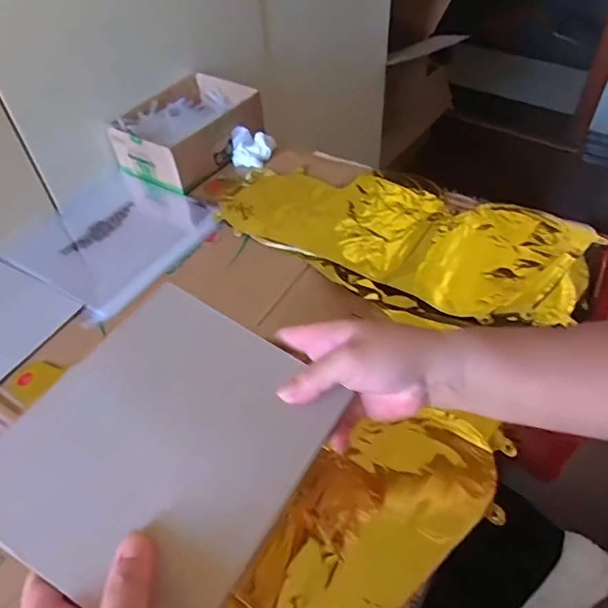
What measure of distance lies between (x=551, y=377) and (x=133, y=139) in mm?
581

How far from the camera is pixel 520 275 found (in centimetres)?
57.4

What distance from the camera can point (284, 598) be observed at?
14.95 inches

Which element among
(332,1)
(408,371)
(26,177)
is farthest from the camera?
(332,1)

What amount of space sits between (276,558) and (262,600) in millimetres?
29

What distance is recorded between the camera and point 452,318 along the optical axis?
52.7 cm

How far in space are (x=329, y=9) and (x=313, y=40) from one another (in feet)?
0.234

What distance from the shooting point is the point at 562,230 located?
2.043ft

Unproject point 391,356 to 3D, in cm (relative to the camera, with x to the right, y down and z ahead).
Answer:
(5.8, 3.5, 34.3)

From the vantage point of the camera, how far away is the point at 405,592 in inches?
14.96

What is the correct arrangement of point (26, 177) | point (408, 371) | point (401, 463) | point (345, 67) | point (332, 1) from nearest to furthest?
point (408, 371), point (401, 463), point (26, 177), point (332, 1), point (345, 67)

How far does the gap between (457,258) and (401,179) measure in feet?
0.545

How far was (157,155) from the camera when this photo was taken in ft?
2.218

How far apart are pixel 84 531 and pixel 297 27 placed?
41.89 inches

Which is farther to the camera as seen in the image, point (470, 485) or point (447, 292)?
point (447, 292)

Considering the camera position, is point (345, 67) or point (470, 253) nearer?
point (470, 253)

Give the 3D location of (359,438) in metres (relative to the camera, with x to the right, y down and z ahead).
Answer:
(0.049, 0.118, 0.456)

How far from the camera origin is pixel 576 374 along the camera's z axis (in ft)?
1.124

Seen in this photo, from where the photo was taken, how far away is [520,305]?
551 mm

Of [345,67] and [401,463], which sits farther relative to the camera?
[345,67]

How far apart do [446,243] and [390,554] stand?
34.6cm

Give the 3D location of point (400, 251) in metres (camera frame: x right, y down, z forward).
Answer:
(0.111, -0.061, 0.599)

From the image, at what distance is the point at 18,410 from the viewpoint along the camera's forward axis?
48.9 cm
